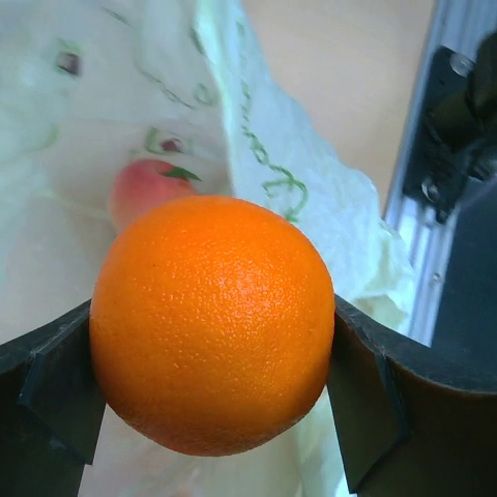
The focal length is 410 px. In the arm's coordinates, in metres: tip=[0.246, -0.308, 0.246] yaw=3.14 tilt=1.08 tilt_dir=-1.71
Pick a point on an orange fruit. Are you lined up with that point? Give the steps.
Orange fruit: pixel (210, 322)
Going straight down, the gripper lands at: (218, 298)
Gap right in the picture ≈ -0.013 m
Gap up in the picture ≈ -0.009 m
Picture right, in the arm's axes = (cos(yaw), sin(yaw)) = (cos(3.14), sin(3.14)) = (-1.000, 0.002)
Picture up, in the arm's axes = (-sin(yaw), cos(yaw)) = (-0.002, -1.000)
Move = gap right × picture right + gap up × picture up = -0.013 × (-1.000, 0.002) + (-0.009) × (-0.002, -1.000) = (0.013, 0.009) m
Goal = tip + move = (0.246, -0.308) + (0.013, 0.009) = (0.259, -0.299) m
Distance to move = √(0.013² + 0.009²) = 0.016 m
Lined up (within 0.02 m)? 0.016 < 0.02, so yes
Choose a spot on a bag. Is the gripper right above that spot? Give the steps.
Bag: pixel (5, 208)
Going straight down, the gripper lands at: (218, 298)
Gap right in the picture ≈ -0.140 m
Gap up in the picture ≈ 0.089 m
Picture right, in the arm's axes = (cos(yaw), sin(yaw)) = (cos(3.14), sin(3.14)) = (-1.000, 0.002)
Picture up, in the arm's axes = (-sin(yaw), cos(yaw)) = (-0.002, -1.000)
Move = gap right × picture right + gap up × picture up = -0.140 × (-1.000, 0.002) + 0.089 × (-0.002, -1.000) = (0.140, -0.089) m
Goal = tip + move = (0.246, -0.308) + (0.140, -0.089) = (0.386, -0.397) m
Distance to move = √(0.140² + (-0.089)²) = 0.166 m
Lined up (within 0.02 m)? 0.166 ≥ 0.02, so no
